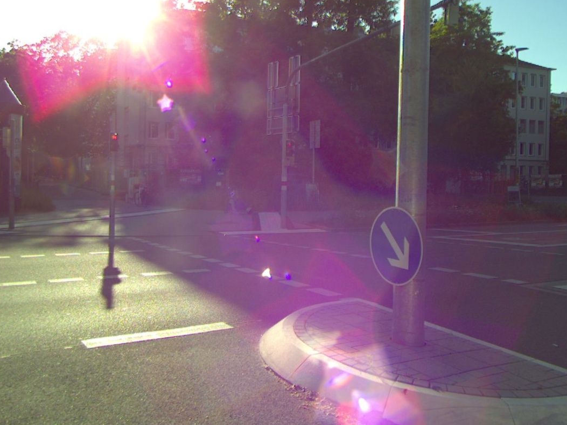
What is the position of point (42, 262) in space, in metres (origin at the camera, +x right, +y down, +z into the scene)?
(-4.22, 0.86, 8.94)

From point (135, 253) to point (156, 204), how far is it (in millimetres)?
15193

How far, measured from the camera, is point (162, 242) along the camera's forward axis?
41.4 feet

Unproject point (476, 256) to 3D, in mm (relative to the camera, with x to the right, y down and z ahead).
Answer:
(3648, 788, 10684)

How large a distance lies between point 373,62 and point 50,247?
24576 millimetres

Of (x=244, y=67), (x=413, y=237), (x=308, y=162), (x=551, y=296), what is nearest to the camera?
(x=413, y=237)

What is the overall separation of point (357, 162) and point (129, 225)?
591 inches

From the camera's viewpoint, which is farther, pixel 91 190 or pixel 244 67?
pixel 91 190

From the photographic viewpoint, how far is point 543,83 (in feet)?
268

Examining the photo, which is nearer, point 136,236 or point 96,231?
point 136,236

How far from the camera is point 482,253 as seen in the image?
1123 centimetres

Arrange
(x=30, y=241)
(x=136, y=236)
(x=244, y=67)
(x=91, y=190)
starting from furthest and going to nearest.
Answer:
(x=91, y=190)
(x=244, y=67)
(x=136, y=236)
(x=30, y=241)

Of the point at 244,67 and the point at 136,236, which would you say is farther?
the point at 244,67

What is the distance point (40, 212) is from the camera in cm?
2099

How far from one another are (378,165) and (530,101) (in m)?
62.6

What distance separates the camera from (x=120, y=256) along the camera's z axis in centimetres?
1013

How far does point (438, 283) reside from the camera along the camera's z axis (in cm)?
785

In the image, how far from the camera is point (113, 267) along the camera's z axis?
8.81m

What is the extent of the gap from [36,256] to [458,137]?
3372cm

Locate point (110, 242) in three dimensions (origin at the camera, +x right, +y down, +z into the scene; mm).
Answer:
(-4173, 695, 12463)

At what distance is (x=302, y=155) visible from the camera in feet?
89.5

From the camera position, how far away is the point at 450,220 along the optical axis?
70.9 feet

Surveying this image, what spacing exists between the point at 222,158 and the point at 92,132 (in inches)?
2024
